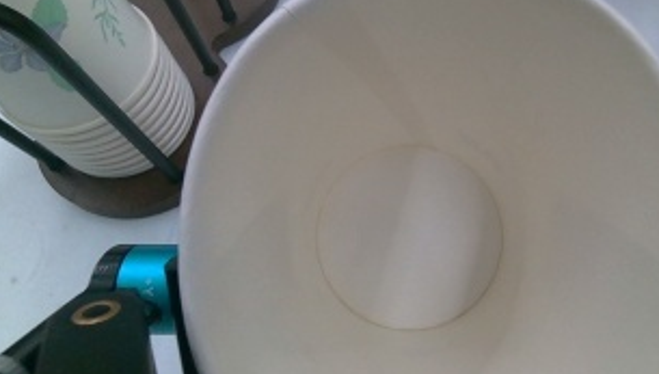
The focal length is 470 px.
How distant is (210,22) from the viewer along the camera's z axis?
27.7cm

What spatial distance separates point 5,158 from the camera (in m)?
0.270

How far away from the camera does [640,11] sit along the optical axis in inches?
10.08

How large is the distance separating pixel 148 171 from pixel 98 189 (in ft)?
0.083

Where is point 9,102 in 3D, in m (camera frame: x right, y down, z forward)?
(-0.120, -0.031, 0.190)

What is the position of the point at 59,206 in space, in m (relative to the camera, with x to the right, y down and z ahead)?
(-0.137, 0.010, 0.252)

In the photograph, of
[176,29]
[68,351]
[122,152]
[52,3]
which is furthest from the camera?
[176,29]

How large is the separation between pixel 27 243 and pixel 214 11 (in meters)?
0.157

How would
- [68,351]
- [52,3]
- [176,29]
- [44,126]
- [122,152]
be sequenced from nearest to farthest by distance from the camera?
[68,351]
[52,3]
[44,126]
[122,152]
[176,29]

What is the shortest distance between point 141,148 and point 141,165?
34 millimetres

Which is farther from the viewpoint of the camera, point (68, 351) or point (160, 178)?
point (160, 178)

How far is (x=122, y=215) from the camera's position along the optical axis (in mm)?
238

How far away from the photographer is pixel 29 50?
0.553 feet

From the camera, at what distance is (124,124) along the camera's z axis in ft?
0.624

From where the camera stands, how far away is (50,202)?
0.255 metres

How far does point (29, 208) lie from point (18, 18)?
0.143 metres

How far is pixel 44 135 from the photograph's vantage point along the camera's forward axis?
205mm

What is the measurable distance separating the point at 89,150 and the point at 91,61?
4.8 cm

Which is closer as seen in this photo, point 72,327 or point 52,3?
point 72,327

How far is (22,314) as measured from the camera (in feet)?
0.753

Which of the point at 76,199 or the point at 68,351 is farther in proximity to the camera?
the point at 76,199

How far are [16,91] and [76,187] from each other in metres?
0.068

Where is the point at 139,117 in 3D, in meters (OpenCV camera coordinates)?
(-0.081, -0.029, 0.212)
